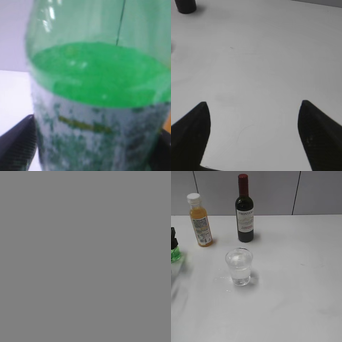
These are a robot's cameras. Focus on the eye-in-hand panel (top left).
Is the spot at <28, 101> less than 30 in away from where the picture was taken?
Yes.
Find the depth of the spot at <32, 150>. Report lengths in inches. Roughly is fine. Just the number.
4
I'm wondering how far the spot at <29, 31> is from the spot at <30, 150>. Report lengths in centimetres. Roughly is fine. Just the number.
28
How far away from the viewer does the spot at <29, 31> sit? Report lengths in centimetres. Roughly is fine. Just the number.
34
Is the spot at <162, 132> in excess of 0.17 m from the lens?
No.
